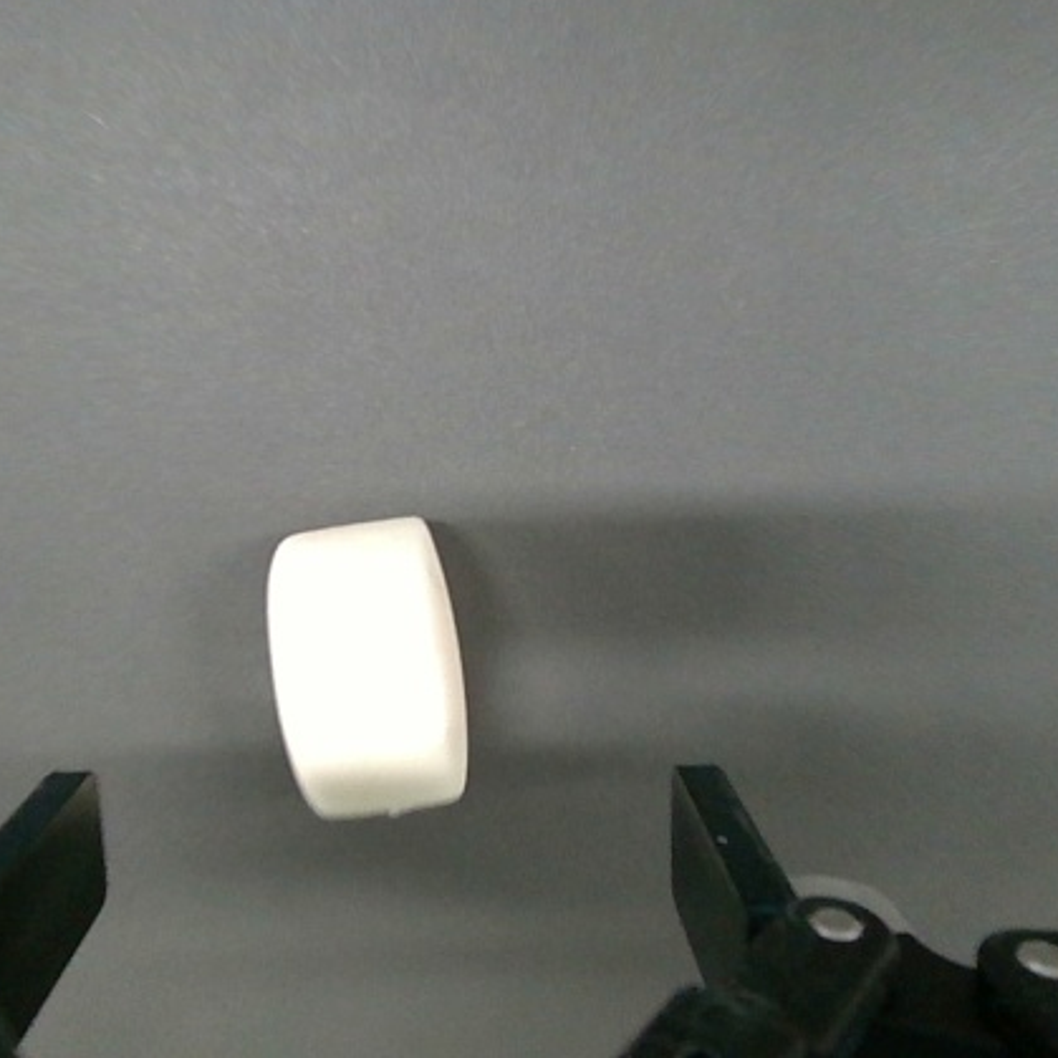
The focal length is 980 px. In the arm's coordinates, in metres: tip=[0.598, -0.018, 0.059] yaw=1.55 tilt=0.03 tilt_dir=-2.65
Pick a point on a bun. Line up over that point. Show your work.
Bun: pixel (367, 665)
Where the gripper would land: (402, 765)
Offset right in the picture ≈ -0.007 m
Offset up in the picture ≈ 0.020 m
Picture right, in the arm's axes = (cos(yaw), sin(yaw)) = (cos(1.55), sin(1.55)) = (0.021, 1.000)
Picture up, in the arm's axes = (-sin(yaw), cos(yaw)) = (-1.000, 0.021)
Move = offset right × picture right + offset up × picture up = -0.007 × (0.021, 1.000) + 0.020 × (-1.000, 0.021) = (-0.020, -0.007) m
Target = tip + move = (0.598, -0.018) + (-0.020, -0.007) = (0.578, -0.025) m
Length of the move = √((-0.020)² + (-0.007)²) = 0.021 m
Lined up already (within 0.02 m)? 0.021 ≥ 0.02, so no
